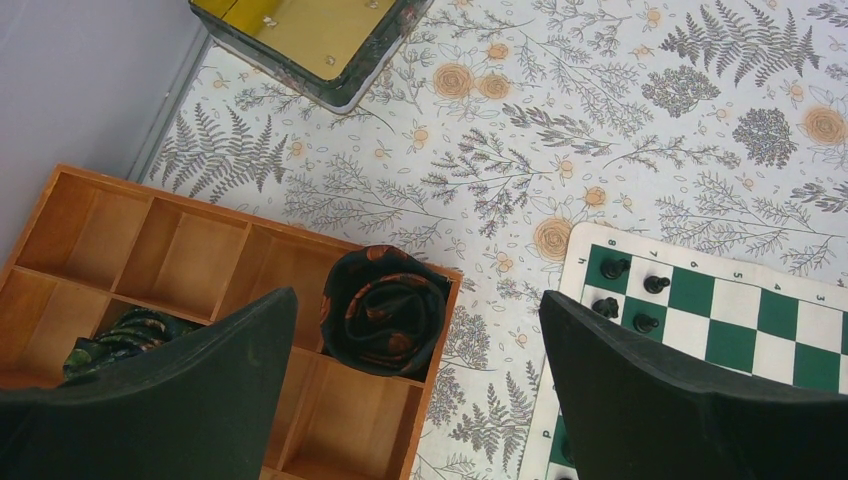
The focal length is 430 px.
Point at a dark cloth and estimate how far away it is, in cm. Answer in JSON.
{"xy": [387, 294], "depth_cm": 31.8}
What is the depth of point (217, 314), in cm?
32.1
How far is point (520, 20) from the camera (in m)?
0.433
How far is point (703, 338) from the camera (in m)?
0.363
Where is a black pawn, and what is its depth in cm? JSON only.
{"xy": [655, 284], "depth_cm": 36.4}
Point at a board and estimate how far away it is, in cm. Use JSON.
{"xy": [755, 319], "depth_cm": 36.6}
